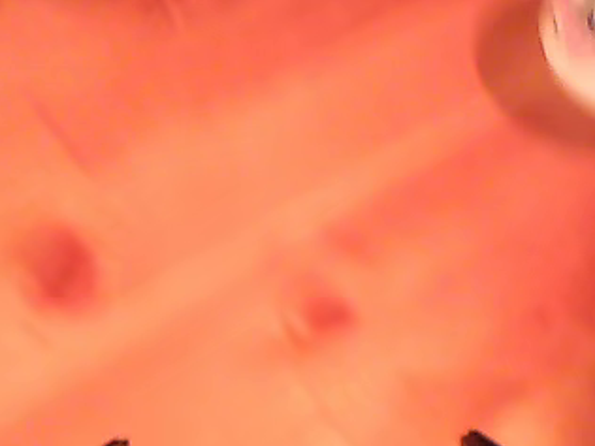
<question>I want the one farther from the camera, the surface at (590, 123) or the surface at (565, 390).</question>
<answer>The surface at (590, 123).</answer>
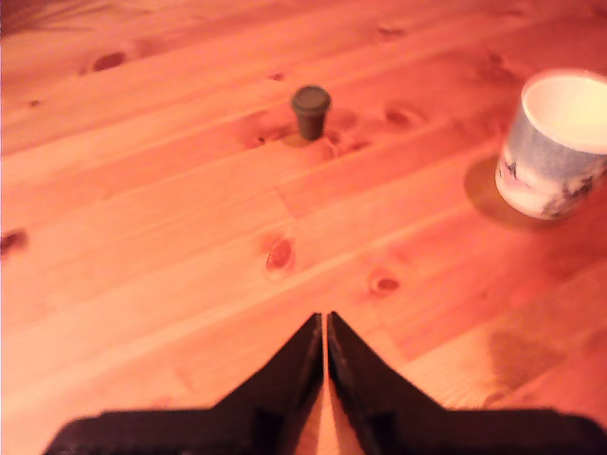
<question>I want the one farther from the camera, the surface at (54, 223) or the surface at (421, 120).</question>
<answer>The surface at (421, 120).</answer>
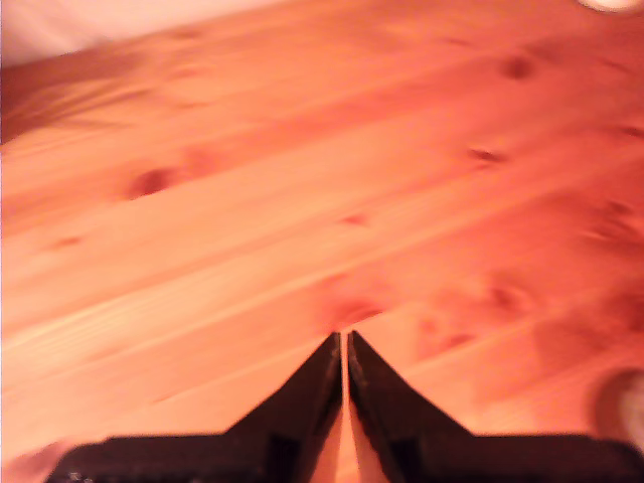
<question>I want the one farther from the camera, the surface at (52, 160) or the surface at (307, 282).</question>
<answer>The surface at (52, 160).</answer>
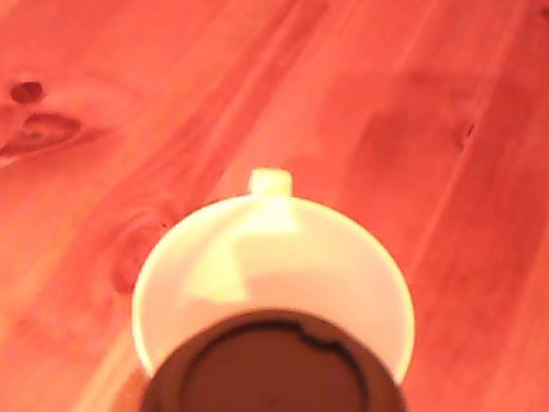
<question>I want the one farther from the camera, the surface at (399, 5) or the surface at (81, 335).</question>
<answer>The surface at (399, 5).</answer>
